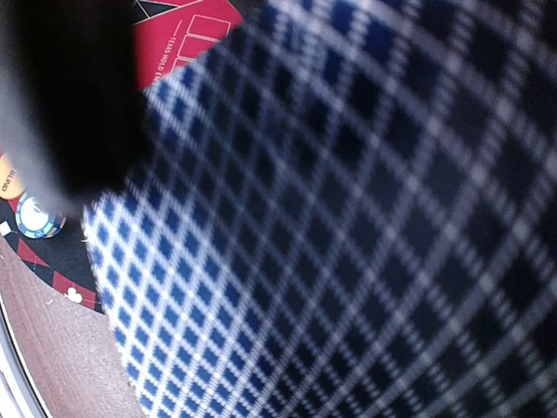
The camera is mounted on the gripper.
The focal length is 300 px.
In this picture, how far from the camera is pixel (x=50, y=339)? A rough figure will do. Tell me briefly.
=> I'd estimate 18 centimeters.
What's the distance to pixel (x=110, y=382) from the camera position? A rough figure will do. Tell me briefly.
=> 19 centimeters, roughly.
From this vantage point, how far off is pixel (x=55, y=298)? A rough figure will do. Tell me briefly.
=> It's roughly 19 centimeters from the lens.
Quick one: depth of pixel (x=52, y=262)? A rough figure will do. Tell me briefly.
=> Estimated at 20 centimeters.
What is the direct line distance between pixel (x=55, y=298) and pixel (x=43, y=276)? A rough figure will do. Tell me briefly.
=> My estimate is 2 centimeters.
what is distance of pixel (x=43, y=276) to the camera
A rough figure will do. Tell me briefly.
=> That's 19 centimeters.
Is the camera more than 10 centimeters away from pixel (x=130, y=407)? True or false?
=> true
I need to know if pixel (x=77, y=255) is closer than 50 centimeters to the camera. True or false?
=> true
